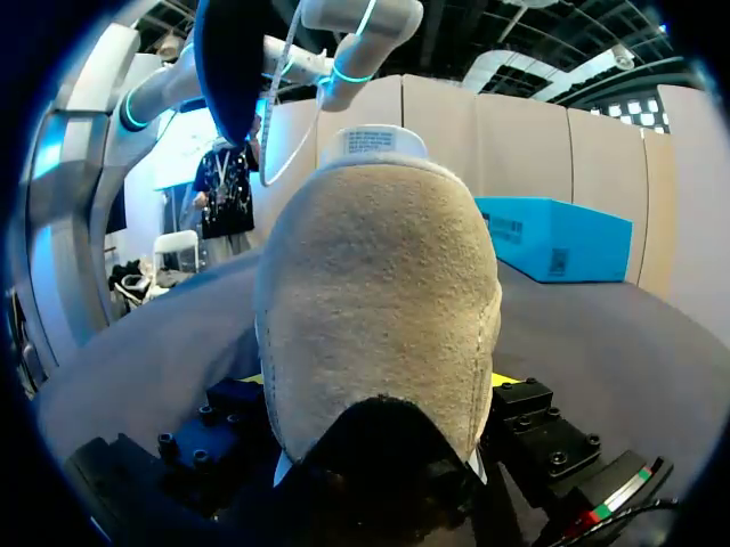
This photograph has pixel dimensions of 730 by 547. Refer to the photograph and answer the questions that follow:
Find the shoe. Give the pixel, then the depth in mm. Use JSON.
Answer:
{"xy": [376, 286], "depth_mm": 64}

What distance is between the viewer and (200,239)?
148.2 cm

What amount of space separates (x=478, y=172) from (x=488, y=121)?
1.533 ft

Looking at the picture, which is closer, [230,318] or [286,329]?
[286,329]

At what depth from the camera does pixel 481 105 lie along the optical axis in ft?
4.702

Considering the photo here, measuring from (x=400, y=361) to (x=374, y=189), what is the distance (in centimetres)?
4.7

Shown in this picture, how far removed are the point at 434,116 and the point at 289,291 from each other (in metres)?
1.832

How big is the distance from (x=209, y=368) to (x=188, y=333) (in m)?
0.079

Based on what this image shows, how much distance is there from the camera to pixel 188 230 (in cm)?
145.4

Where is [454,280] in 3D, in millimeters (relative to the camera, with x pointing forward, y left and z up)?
(65, -21, 0)

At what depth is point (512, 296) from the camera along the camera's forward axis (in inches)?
11.36

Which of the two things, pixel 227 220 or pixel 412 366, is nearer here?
pixel 412 366

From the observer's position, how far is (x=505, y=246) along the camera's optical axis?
0.458m

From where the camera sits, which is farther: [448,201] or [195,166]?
[195,166]

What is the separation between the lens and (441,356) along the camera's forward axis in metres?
0.062

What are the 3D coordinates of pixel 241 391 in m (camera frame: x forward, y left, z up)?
(0.073, 0.053, -0.042)

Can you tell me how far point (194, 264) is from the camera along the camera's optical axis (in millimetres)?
1537

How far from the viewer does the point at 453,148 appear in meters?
1.519
